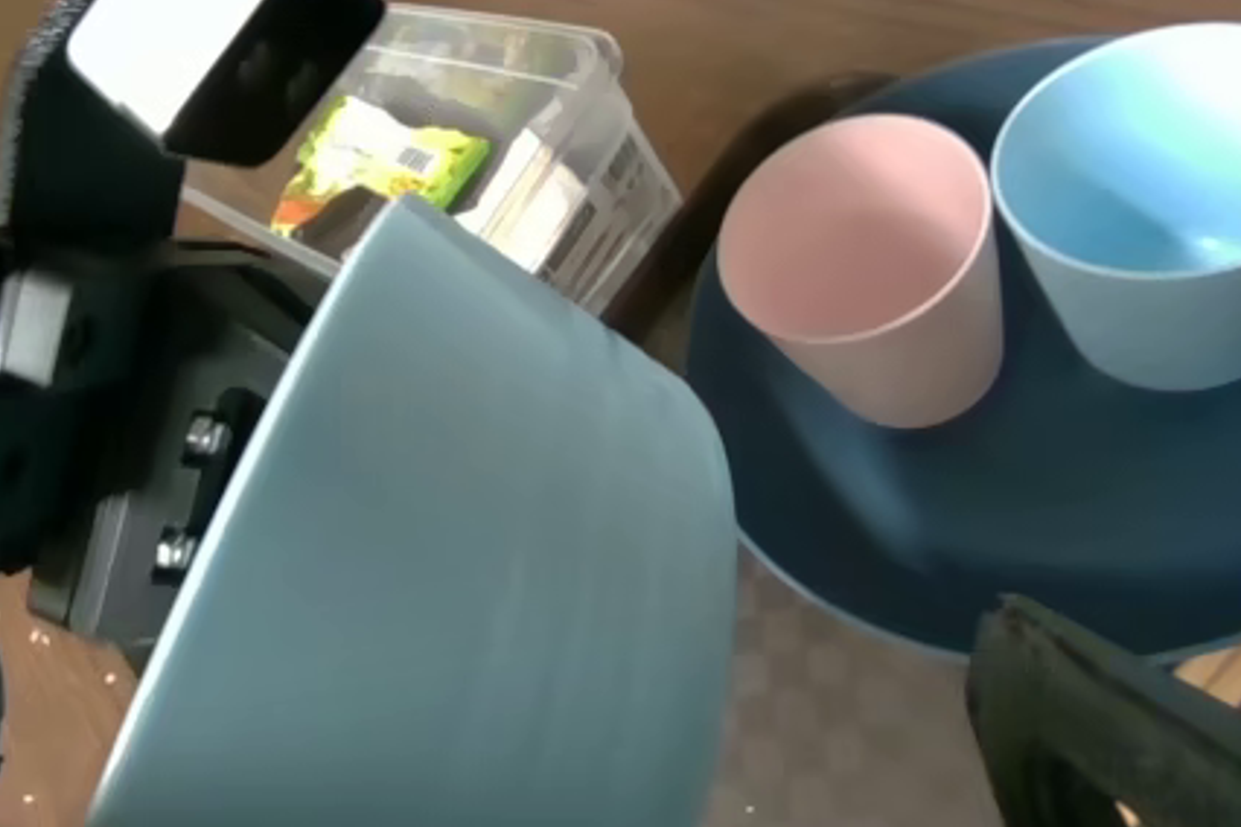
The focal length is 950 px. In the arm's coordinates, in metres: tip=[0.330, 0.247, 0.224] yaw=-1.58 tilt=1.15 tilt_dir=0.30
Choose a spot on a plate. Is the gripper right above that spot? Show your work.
Plate: pixel (1192, 513)
Going straight down, the gripper lands at: (493, 683)
Gap right in the picture ≈ 0.081 m
Gap up in the picture ≈ 0.086 m
Picture right, in the arm's axes = (cos(yaw), sin(yaw)) = (cos(-1.58), sin(-1.58)) = (-0.009, -1.000)
Picture up, in the arm's axes = (-sin(yaw), cos(yaw)) = (1.000, -0.009)
Move = gap right · picture right + gap up · picture up = 0.081 · (-0.009, -1.000) + 0.086 · (1.000, -0.009) = (0.085, -0.082) m
Goal = tip + move = (0.330, 0.247) + (0.085, -0.082) = (0.415, 0.165) m
Distance to move = √(0.085² + (-0.082)²) = 0.118 m
Lined up (within 0.02 m)? 0.118 ≥ 0.02, so no
